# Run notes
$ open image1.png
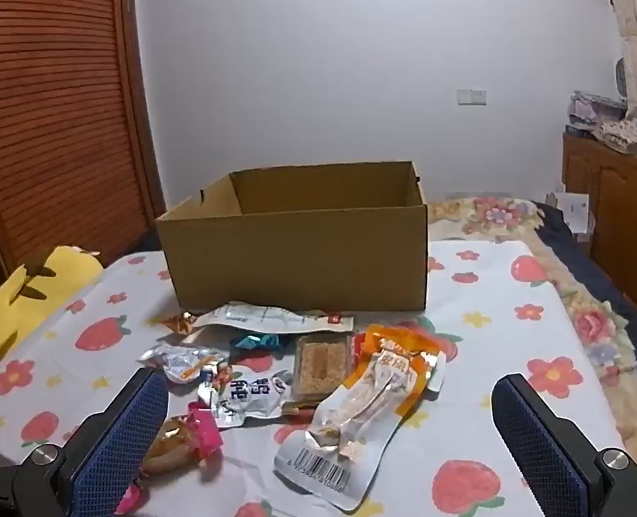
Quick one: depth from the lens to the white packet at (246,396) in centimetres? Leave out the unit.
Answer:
30.7
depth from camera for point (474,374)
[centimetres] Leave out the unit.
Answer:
31.9
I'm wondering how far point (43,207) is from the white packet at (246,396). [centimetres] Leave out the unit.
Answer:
91.4
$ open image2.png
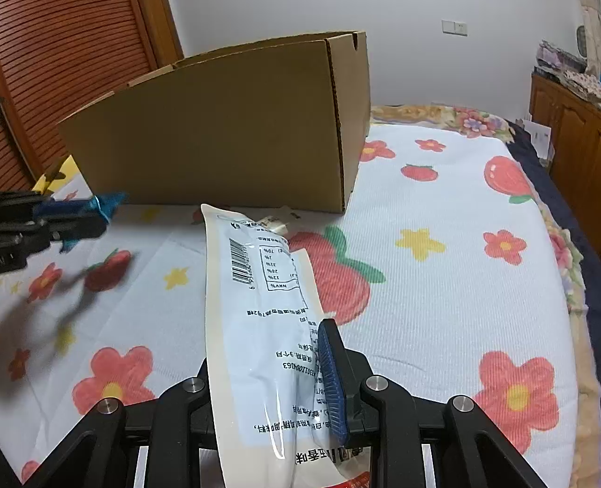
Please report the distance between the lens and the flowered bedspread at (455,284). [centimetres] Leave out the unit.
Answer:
14.9
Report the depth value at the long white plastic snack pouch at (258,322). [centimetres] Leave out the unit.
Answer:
10.1
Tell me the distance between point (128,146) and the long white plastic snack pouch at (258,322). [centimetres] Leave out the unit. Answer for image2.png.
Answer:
21.7
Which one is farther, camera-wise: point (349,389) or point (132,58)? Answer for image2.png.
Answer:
point (132,58)
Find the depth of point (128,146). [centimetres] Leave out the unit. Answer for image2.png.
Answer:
21.7
